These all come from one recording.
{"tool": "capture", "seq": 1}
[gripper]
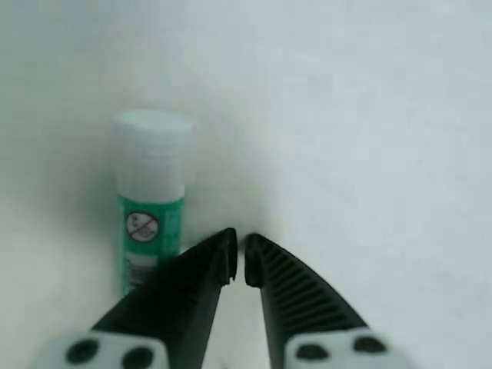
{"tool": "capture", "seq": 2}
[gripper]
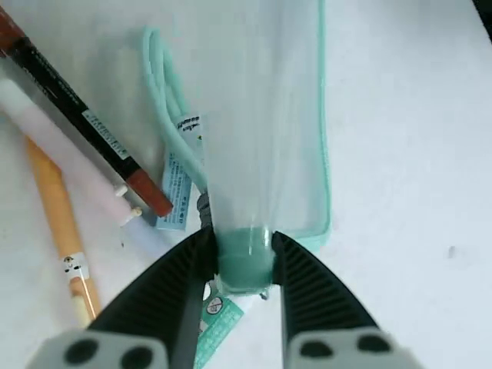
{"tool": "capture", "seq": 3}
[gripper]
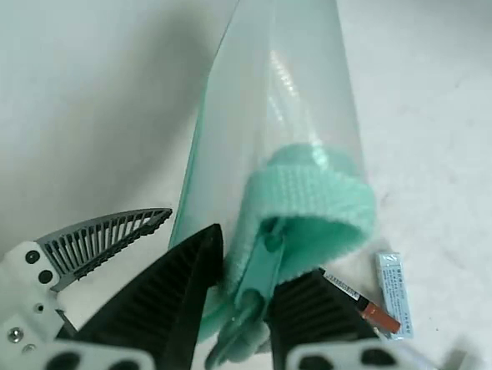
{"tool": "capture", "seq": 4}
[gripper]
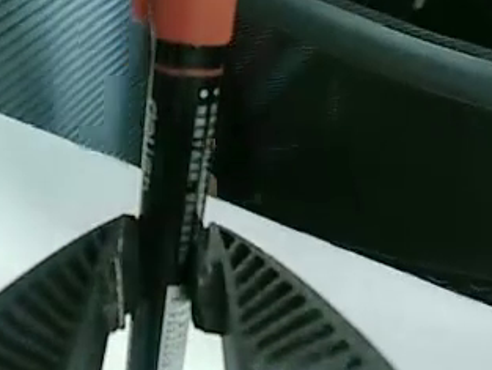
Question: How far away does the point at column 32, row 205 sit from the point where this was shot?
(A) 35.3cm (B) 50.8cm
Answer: B

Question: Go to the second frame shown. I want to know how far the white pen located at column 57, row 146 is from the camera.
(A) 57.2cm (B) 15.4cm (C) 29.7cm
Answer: B

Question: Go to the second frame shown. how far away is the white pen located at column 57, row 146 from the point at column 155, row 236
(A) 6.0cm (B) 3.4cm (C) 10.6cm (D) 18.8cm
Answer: A

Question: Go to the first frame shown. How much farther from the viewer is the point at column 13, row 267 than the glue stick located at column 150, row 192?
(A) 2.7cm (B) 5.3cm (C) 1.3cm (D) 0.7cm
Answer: A

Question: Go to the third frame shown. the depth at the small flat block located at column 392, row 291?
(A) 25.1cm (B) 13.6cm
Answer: A

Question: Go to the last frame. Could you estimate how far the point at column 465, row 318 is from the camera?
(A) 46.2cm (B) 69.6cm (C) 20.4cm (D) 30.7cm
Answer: A

